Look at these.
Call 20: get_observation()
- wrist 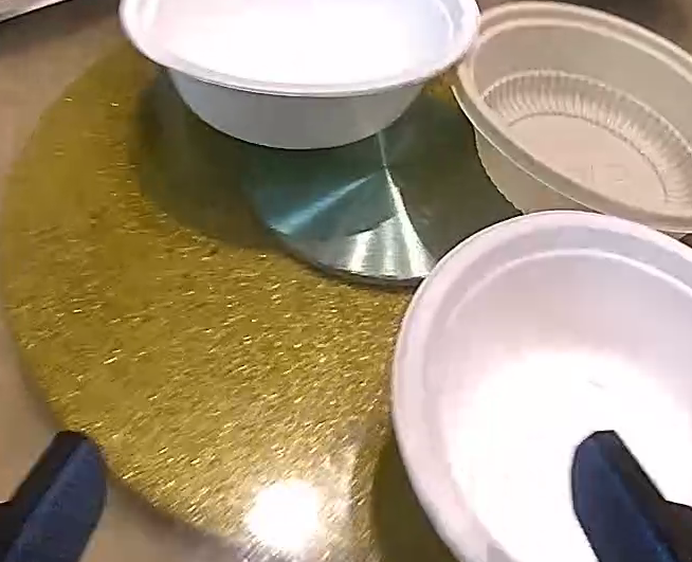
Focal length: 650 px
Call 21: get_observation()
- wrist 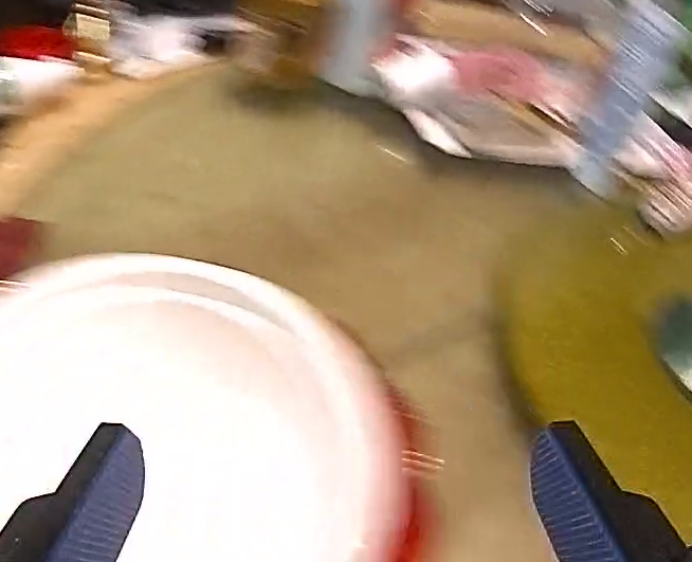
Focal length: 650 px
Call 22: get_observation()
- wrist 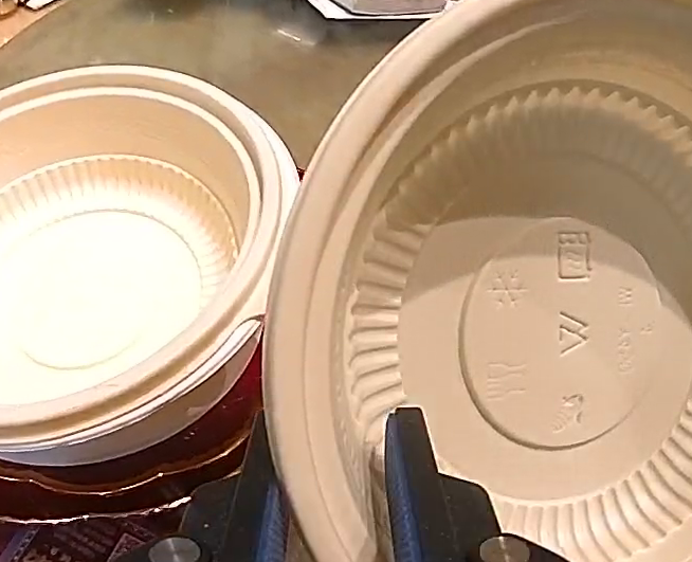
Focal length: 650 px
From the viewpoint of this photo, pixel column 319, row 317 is 4.0 in away.
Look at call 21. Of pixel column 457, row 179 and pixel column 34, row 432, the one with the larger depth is pixel column 457, row 179.
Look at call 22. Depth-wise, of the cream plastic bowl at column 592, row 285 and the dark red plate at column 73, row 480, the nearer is the cream plastic bowl.
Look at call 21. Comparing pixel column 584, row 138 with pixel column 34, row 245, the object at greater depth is pixel column 584, row 138.
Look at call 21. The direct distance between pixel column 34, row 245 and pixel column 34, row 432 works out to 8.2 in.
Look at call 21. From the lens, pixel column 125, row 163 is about 17.7 in away.
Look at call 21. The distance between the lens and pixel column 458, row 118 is 20.7 in.
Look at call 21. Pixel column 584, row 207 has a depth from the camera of 19.5 in.
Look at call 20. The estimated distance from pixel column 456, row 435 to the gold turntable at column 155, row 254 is 5.5 in.
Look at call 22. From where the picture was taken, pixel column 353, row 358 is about 5.1 in away.
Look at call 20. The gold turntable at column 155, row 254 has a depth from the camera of 9.8 in.
